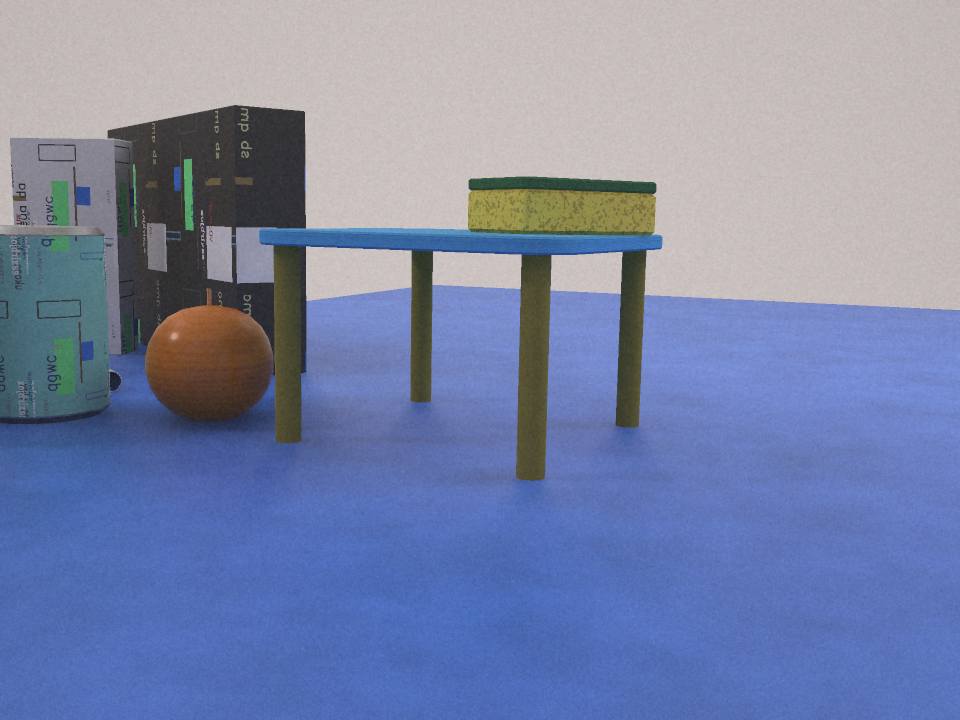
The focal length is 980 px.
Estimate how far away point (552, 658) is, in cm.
27.1
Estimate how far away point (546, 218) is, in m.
0.485
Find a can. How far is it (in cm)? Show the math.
Pixel: (53, 324)
Endpoints: (55, 226), (55, 422)
Apparent size = 422 - 226 = 196 px
Physical size ~ 11.0 cm
Distance = focal length * physical size / apparent size = 980 * 11.0 / 196 = 55.0 cm
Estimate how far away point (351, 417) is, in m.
0.588
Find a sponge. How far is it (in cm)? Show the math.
Pixel: (561, 206)
Endpoints: (468, 203), (654, 210)
Apparent size = sqrt((654 - 468)**2 + (210 - 203)**2) = 186 px
Physical size ~ 9.8 cm
Distance = focal length * physical size / apparent size = 980 * 9.8 / 186 = 51.6 cm
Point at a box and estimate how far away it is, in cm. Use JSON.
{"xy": [215, 211], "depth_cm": 73.1}
